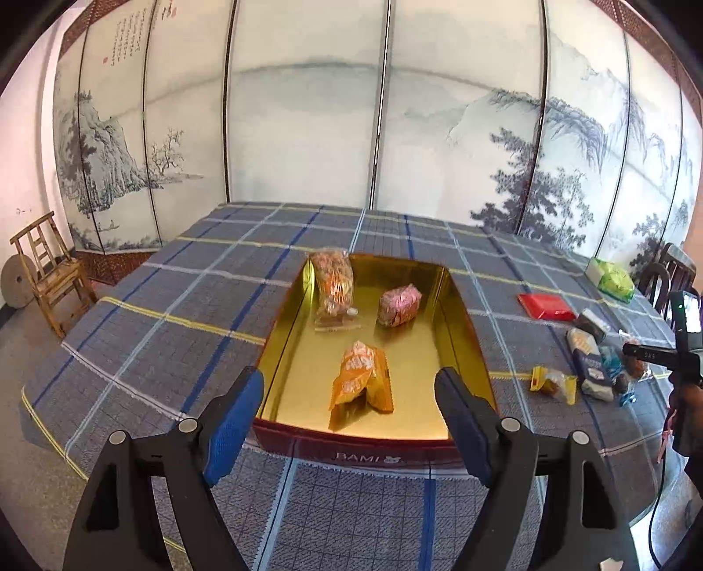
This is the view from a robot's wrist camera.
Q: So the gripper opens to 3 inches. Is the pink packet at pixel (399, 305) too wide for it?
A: no
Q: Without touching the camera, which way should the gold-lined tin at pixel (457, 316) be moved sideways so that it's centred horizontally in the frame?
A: left
